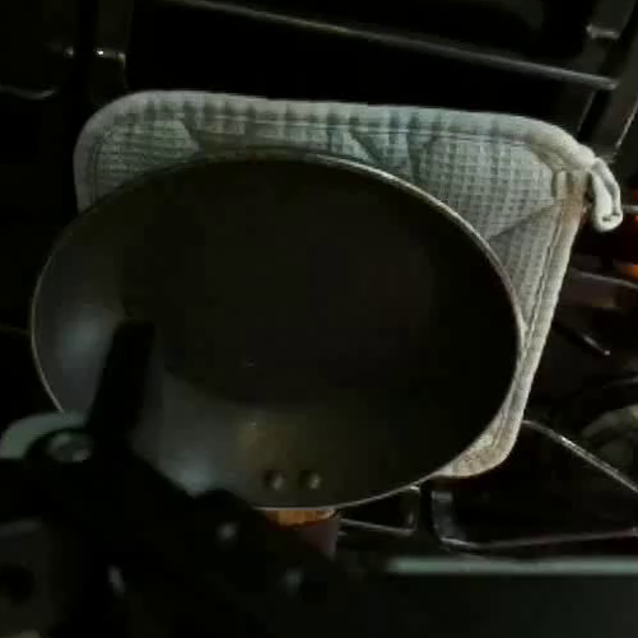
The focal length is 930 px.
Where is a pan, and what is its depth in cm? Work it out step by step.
Pixel: (302, 292)
Edge pixels: (45, 267), (509, 387)
Apparent size = sqrt((509 - 45)^2 + (387 - 267)^2) = 479 px
Physical size ≈ 18.9 cm
Depth = focal length * physical size / apparent size = 930 * 18.9 / 479 = 36.7 cm
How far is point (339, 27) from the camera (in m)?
0.357
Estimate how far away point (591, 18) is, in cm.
35.9
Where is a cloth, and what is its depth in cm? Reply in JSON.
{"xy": [494, 162], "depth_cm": 35.4}
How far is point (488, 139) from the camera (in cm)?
35.1
